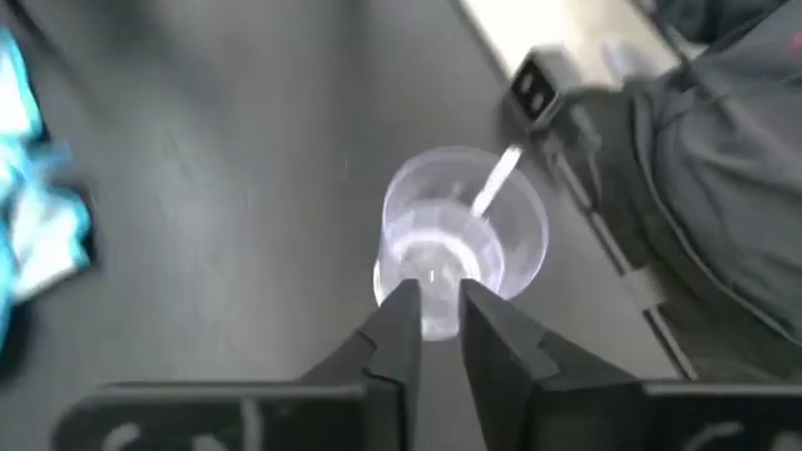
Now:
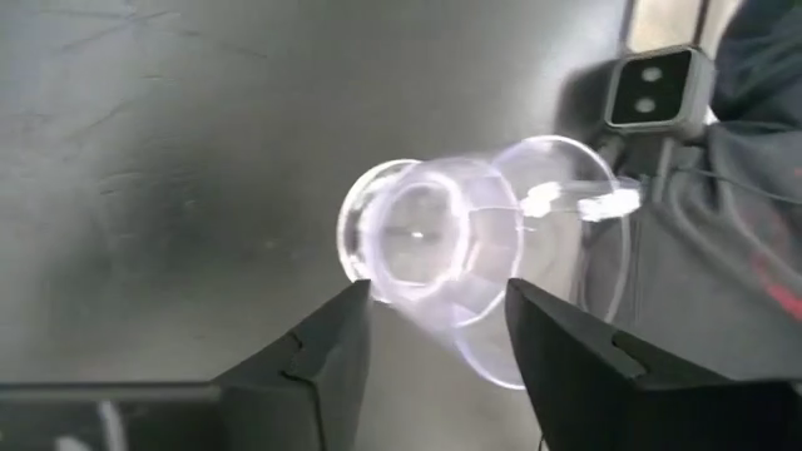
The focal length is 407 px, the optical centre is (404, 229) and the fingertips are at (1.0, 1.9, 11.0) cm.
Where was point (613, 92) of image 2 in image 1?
[517, 108]
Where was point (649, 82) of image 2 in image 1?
[527, 89]
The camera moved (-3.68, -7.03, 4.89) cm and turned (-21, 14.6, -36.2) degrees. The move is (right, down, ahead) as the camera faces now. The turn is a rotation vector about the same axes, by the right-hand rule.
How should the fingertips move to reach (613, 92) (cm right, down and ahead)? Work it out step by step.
Same point in image 1: (517, 108)
Lens distortion: small
Without the rotation = (517, 108) rotated by (21, -14.6, 36.2) degrees = (527, 16)
Shift in x = 527 - 613 = -86 px
Pixels from centre = 527 - 404 = 123 px
Depth = (focal length · move right - pixels from centre · move ahead) / shift = (407 · (-3.68) - 123 · 4.89) / (-86) = (-1497.76 - 601.47) / (-86) = -2099.23 / (-86) = 24.4 cm
Right of the camera ≈ 12.7 cm
Down from the camera ≈ -8.4 cm
Offset = (right, down, depth) - fingertips = (12.7, -8.4, 24.4) - (1.0, 1.9, 11.0) = (11.7, -10.3, 13.4) cm
If I closed now, would that point be between the fingertips? no
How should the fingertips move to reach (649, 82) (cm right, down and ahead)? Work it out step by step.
Same point in image 1: (527, 89)
Lens distortion: small
Without the rotation = (527, 89) rotated by (21, -14.6, 36.2) degrees = (549, 6)
Shift in x = 549 - 649 = -100 px
Pixels from centre = 549 - 404 = 145 px
Depth = (focal length · move right - pixels from centre · move ahead) / shift = (407 · (-3.68) - 145 · 4.89) / (-100) = (-1497.76 - 709.05) / (-100) = -2206.81 / (-100) = 22.1 cm
Right of the camera ≈ 13.5 cm
Down from the camera ≈ -8.1 cm
Offset = (right, down, depth) - fingertips = (13.5, -8.1, 22.1) - (1.0, 1.9, 11.0) = (12.5, -10.0, 11.1) cm
If I closed now, would that point be between the fingertips? no
